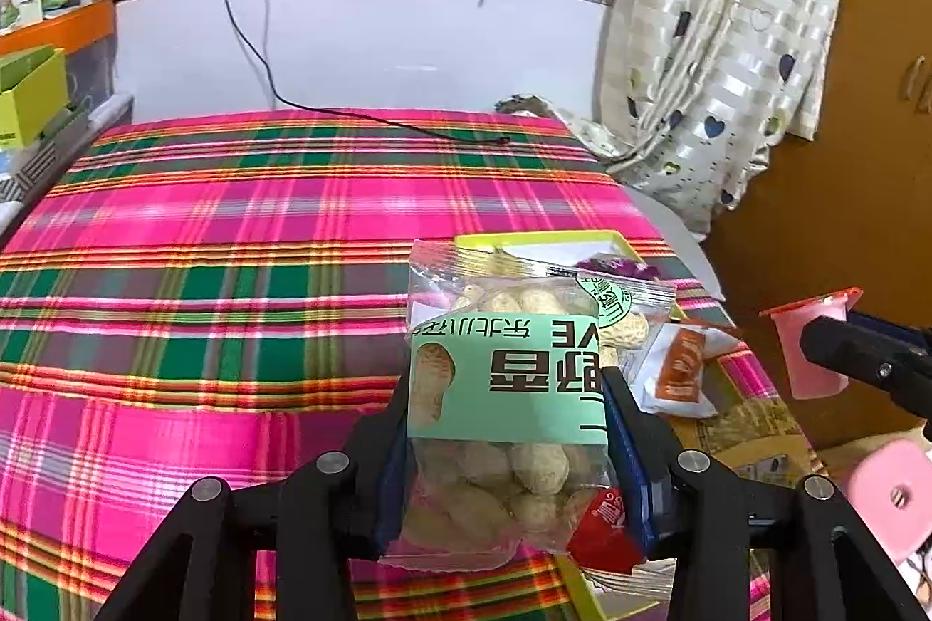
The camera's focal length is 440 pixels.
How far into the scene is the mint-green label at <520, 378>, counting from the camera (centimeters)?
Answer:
10
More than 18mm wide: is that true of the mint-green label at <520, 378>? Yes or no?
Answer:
yes
